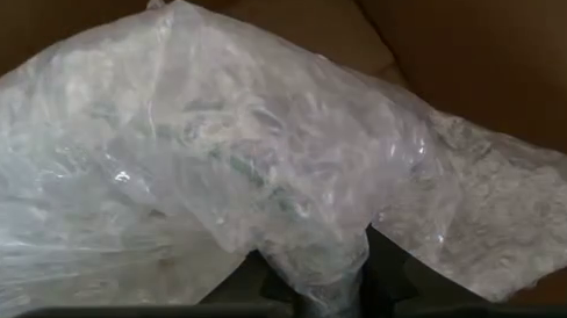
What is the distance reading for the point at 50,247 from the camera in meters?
0.100

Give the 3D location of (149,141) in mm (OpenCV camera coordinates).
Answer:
(-34, -4, 95)

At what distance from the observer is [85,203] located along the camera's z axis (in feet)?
0.328

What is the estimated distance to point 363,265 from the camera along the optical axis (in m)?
0.072

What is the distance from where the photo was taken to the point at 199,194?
0.317 ft

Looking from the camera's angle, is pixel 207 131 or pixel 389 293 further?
pixel 207 131

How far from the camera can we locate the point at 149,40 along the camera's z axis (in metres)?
0.092

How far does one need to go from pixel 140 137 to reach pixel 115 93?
1.2cm

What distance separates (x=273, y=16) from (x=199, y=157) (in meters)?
0.278

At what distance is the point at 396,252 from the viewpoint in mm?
76

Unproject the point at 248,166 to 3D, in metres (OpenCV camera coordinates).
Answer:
(-0.009, 0.002, 0.091)

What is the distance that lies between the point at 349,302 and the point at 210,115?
0.178 feet

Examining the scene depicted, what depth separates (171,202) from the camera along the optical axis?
99 mm

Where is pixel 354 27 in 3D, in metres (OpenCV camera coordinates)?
(0.063, -0.116, 0.334)

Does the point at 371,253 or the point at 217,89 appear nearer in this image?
the point at 371,253

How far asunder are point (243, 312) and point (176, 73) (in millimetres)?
73

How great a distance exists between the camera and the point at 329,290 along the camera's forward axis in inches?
2.76

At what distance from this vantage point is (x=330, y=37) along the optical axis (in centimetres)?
33.6

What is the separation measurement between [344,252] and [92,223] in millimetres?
68

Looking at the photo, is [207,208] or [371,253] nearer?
[371,253]

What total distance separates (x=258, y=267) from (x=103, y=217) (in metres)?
0.054
